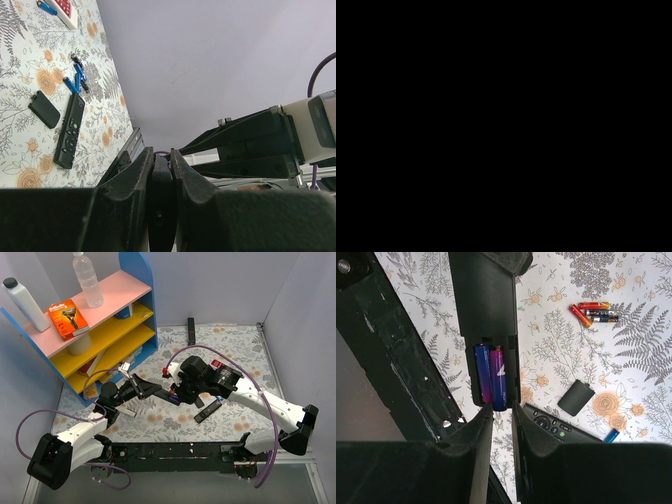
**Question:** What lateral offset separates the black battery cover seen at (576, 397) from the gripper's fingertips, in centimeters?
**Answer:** Measured left/right from the fingertips, the black battery cover seen at (576, 397) sits 12.3 centimetres to the right.

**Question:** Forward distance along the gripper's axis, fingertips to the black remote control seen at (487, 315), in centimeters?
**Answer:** Looking down the gripper's axis, the fingertips are behind the black remote control seen at (487, 315) by 3.1 centimetres.

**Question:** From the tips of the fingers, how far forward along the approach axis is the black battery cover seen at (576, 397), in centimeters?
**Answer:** Depth-wise, along the approach, the black battery cover seen at (576, 397) lies in front of the fingers by 12.0 centimetres.

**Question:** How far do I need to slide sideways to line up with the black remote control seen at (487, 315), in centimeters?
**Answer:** The TCP must translate sideways to align with the black remote control seen at (487, 315), by 0.9 centimetres to the left.

